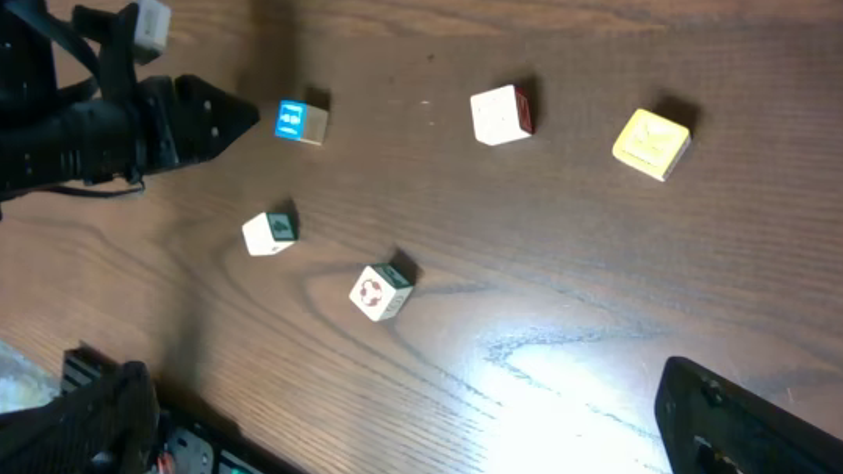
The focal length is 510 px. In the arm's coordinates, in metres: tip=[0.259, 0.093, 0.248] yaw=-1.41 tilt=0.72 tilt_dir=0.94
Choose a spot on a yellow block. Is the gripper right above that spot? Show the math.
Yellow block: pixel (652, 141)
Going straight down, the gripper lands at: (613, 295)
Gap right in the picture ~ 0.027 m
Gap up in the picture ~ 0.089 m
Picture right, in the arm's axes = (cos(yaw), sin(yaw)) = (cos(-1.41), sin(-1.41)) = (0.160, -0.987)
Picture up, in the arm's axes = (-sin(yaw), cos(yaw)) = (0.987, 0.160)
Move = gap right * picture right + gap up * picture up = 0.027 * (0.160, -0.987) + 0.089 * (0.987, 0.160) = (0.092, -0.012) m
New position = tip + move = (0.259, 0.093) + (0.092, -0.012) = (0.351, 0.081) m
Distance to move = sqrt(0.092**2 + (-0.012)**2) = 0.093 m
Lined up (within 0.02 m)? 0.093 >= 0.02, so no
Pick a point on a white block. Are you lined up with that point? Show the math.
White block: pixel (380, 290)
Going straight down, the gripper lands at: (613, 295)
Gap right in the picture ~ -0.154 m
Gap up in the picture ~ -0.002 m
Picture right, in the arm's axes = (cos(yaw), sin(yaw)) = (cos(-1.41), sin(-1.41)) = (0.160, -0.987)
Picture up, in the arm's axes = (-sin(yaw), cos(yaw)) = (0.987, 0.160)
Move = gap right * picture right + gap up * picture up = -0.154 * (0.160, -0.987) + (-0.002) * (0.987, 0.160) = (-0.027, 0.152) m
New position = tip + move = (0.259, 0.093) + (-0.027, 0.152) = (0.232, 0.245) m
Distance to move = sqrt((-0.027)**2 + 0.152**2) = 0.154 m
Lined up (within 0.02 m)? 0.154 >= 0.02, so no
